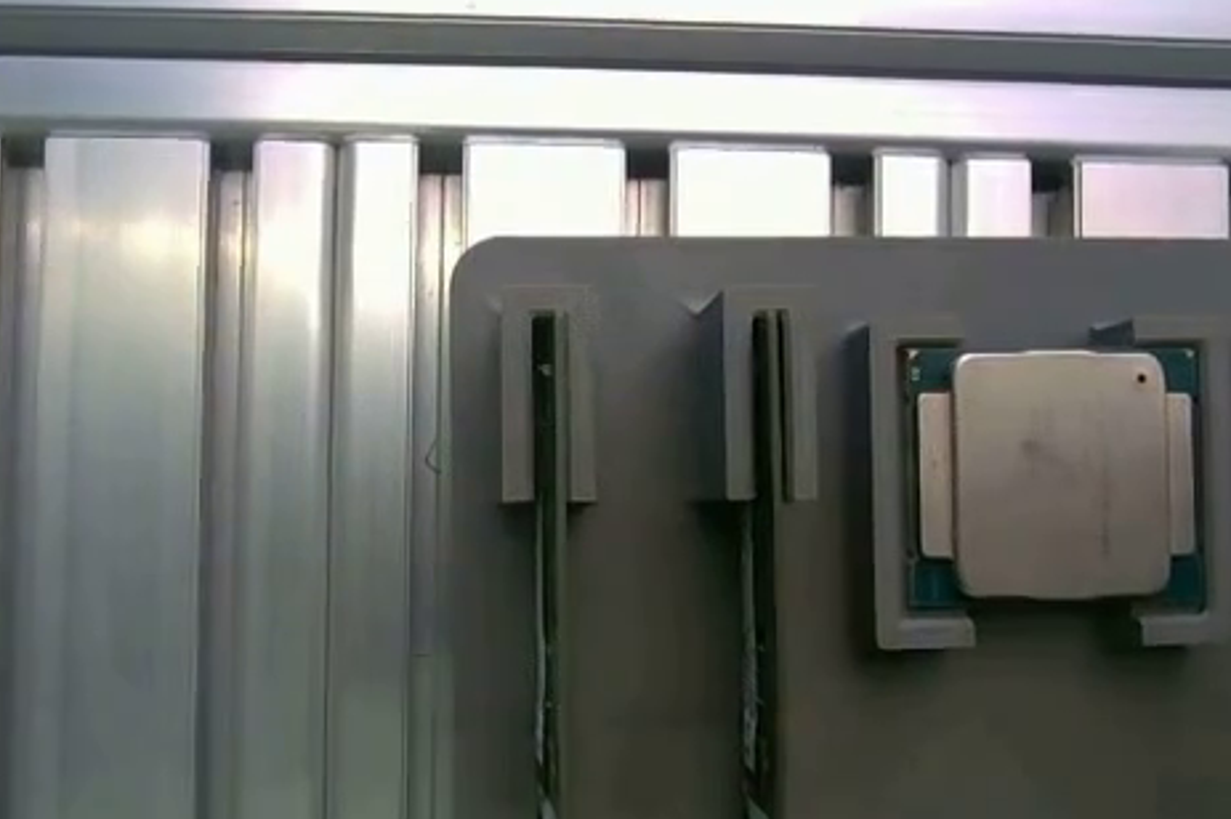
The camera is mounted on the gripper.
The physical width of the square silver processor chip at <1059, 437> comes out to 3.8 centimeters.
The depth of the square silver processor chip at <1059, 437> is 18.0 centimeters.
